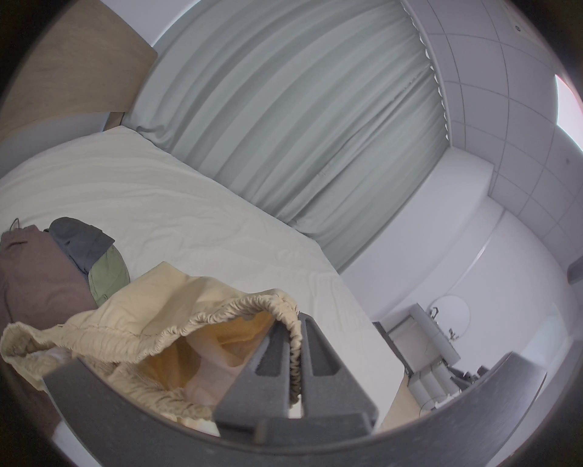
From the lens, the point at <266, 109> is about 0.9 m away.
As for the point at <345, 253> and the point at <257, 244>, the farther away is the point at <345, 253>.
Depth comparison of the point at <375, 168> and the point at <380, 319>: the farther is the point at <380, 319>.
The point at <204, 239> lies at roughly 0.5 m from the camera.
